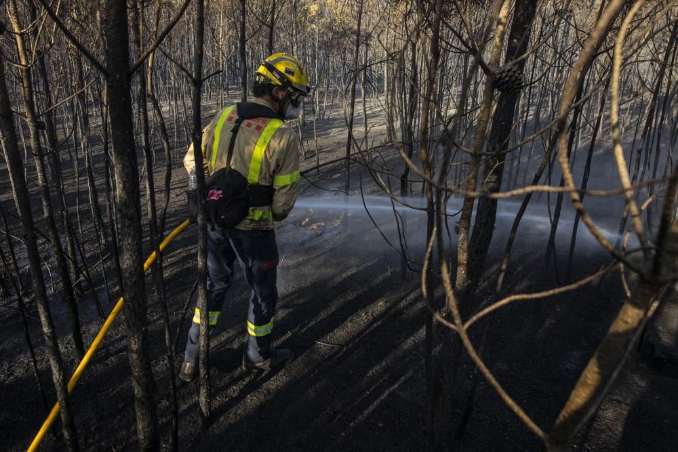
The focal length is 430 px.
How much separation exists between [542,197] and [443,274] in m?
8.54

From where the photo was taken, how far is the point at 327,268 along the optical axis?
194 inches

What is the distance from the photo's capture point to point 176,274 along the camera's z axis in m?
4.61

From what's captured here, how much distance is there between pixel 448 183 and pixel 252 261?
296 inches

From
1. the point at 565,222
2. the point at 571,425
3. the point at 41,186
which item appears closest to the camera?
the point at 571,425

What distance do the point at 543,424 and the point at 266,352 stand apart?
1874 millimetres

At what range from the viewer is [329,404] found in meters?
2.84

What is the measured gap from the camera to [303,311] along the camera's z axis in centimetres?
399

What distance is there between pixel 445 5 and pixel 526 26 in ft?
6.75

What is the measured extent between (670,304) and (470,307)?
297cm

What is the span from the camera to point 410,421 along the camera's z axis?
2674 mm

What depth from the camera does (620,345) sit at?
79 centimetres

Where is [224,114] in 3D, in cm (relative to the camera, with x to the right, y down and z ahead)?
(-77, -75, 290)

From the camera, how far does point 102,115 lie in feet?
11.1

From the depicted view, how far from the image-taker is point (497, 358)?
328 cm

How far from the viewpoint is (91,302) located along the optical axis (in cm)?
407

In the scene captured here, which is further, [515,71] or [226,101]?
[226,101]

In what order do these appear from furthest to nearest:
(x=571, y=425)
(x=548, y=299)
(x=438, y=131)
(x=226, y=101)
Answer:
(x=226, y=101)
(x=438, y=131)
(x=548, y=299)
(x=571, y=425)

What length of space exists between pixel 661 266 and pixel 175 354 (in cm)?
329

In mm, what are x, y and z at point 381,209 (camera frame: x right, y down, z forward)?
(722, -289, 7340)

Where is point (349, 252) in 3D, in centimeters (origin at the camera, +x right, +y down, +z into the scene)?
(13, 33, 532)

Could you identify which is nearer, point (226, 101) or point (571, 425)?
point (571, 425)

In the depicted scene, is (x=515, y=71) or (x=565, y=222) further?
(x=565, y=222)
